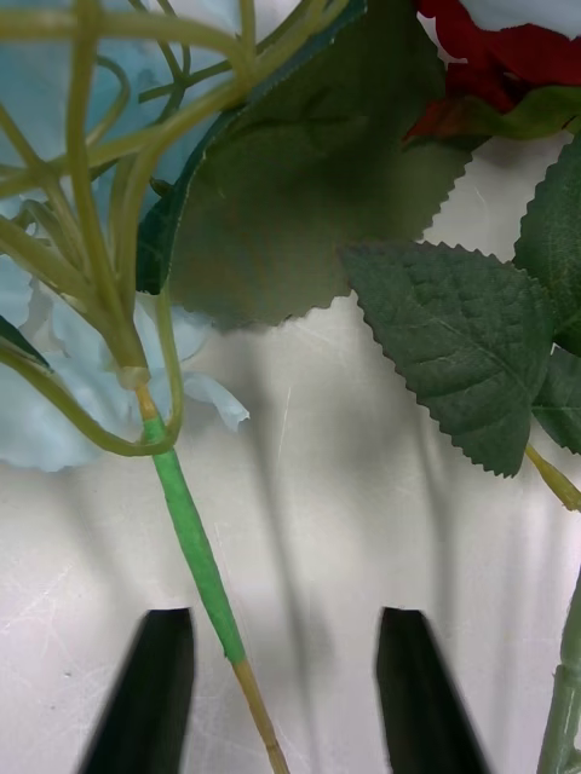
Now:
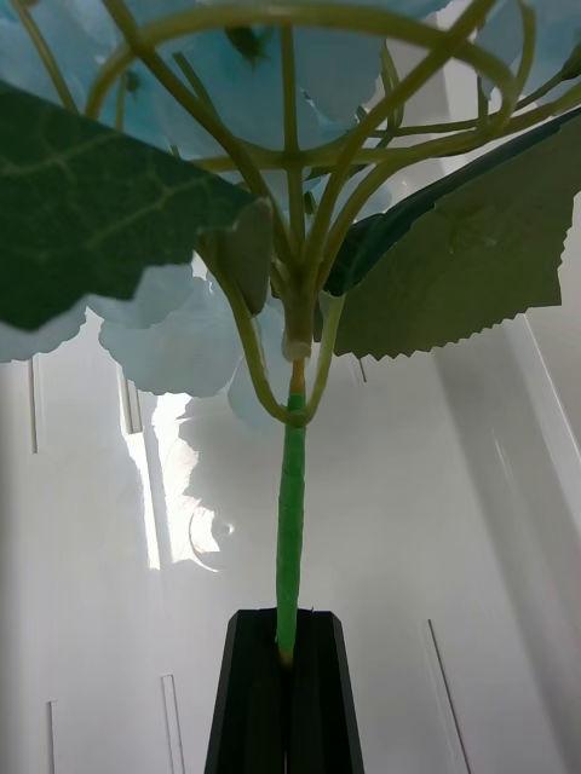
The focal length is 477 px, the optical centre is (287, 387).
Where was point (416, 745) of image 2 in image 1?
out of view
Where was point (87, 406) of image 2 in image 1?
out of view
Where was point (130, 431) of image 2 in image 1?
out of view
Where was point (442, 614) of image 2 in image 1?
out of view
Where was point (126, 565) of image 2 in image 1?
out of view
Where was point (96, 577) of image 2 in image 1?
out of view
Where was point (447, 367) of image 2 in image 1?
out of view
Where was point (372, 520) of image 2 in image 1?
out of view
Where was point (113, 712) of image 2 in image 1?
out of view
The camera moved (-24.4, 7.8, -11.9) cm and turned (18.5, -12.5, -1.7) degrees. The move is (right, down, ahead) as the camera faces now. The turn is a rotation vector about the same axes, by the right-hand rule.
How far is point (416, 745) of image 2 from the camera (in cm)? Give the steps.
Same point in image 1: out of view, so can't triangulate
Estimated depth ~ 18.1 cm
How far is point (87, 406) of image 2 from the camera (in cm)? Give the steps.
Same point in image 1: out of view, so can't triangulate
Estimated depth ~ 22.8 cm
